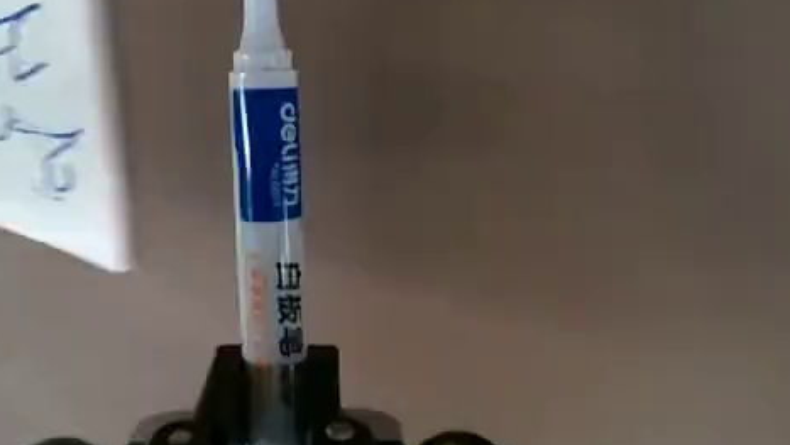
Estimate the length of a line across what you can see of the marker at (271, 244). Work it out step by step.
Actual size ≈ 1.4 cm
Endpoints: (238, 246), (302, 244)
Apparent size = √((302 − 238)² + (246 − 244)²) = 64 px
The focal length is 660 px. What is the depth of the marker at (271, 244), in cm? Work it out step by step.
Distance from the camera = focal length × actual size / apparent size = 660 × 1.4 / 64 = 14.4 cm
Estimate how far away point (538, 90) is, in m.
0.23
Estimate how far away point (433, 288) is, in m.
0.30
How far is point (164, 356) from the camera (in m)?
0.43
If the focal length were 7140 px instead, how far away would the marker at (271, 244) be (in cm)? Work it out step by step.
Distance from the camera = focal length × actual size / apparent size = 7140 × 1.4 / 64 = 156.2 cm
